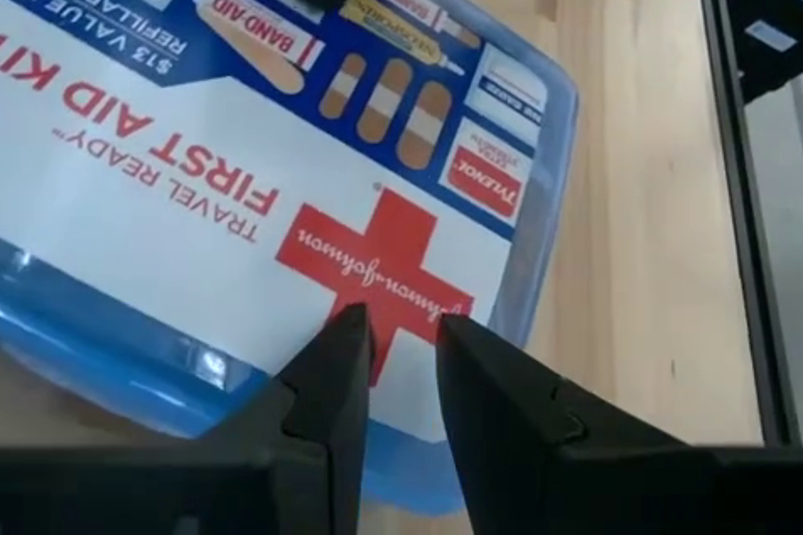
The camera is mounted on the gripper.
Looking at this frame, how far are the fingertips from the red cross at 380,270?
1.5 centimeters

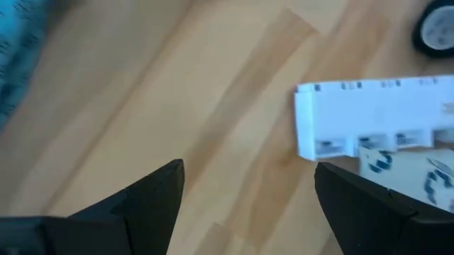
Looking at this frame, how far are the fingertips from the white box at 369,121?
11.3 centimeters

